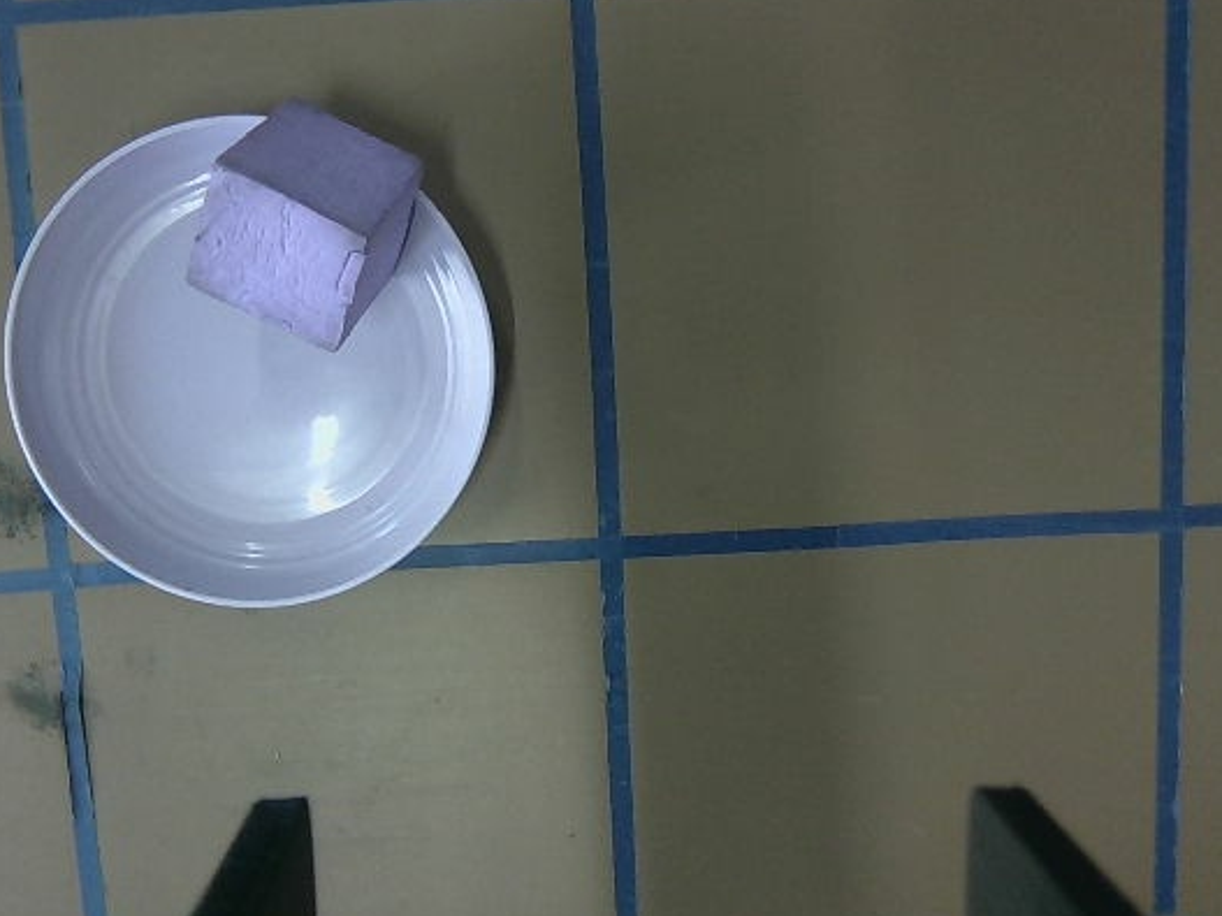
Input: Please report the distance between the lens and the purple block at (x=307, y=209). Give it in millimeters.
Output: It's about 364 millimeters away.
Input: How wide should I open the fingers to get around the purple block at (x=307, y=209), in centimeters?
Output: The purple block at (x=307, y=209): about 7.4 centimeters.
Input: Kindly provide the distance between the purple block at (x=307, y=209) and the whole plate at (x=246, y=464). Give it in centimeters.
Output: Around 13.8 centimeters, point to point.
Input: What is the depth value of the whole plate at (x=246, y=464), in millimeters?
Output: Looks like 458 millimeters.
